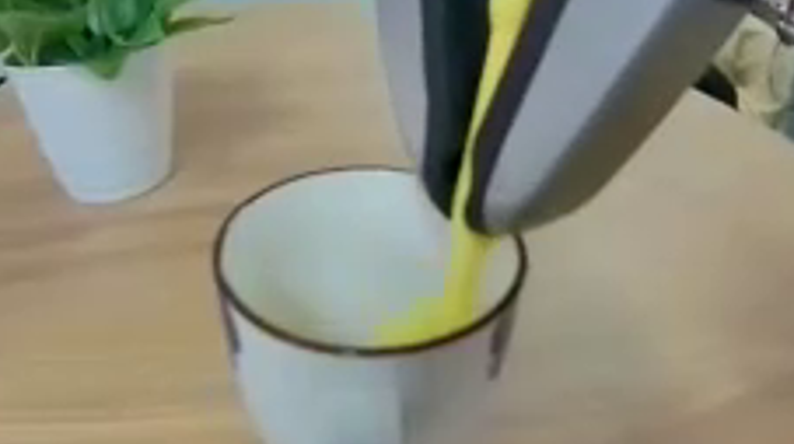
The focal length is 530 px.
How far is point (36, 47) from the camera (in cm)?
26.5
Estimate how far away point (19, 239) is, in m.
0.299
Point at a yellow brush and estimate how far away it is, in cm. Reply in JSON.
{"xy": [438, 316], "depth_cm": 13.0}
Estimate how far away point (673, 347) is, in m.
0.221
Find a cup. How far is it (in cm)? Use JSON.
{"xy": [320, 260], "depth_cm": 15.4}
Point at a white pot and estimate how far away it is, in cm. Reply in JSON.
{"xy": [103, 134], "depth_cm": 30.5}
